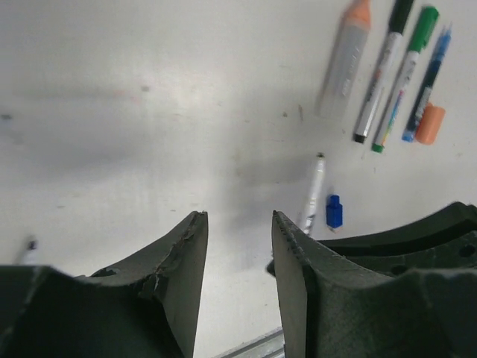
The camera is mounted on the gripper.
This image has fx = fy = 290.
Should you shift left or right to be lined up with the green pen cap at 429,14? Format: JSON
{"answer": "right"}

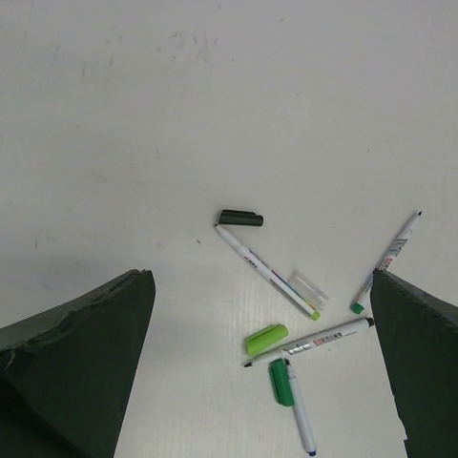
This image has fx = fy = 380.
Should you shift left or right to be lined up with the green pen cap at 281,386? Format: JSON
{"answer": "right"}

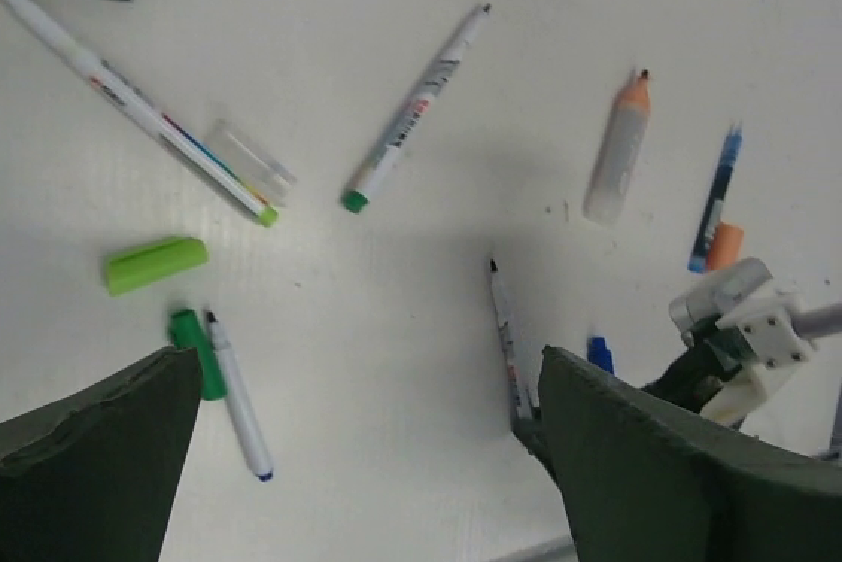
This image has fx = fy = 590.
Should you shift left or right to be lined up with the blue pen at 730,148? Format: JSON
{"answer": "right"}

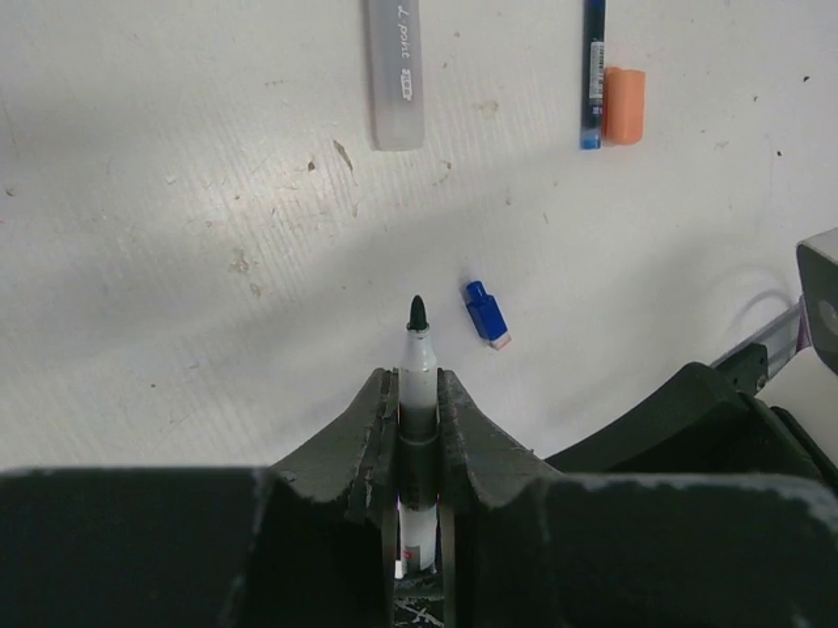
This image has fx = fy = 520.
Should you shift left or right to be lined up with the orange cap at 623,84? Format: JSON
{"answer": "right"}

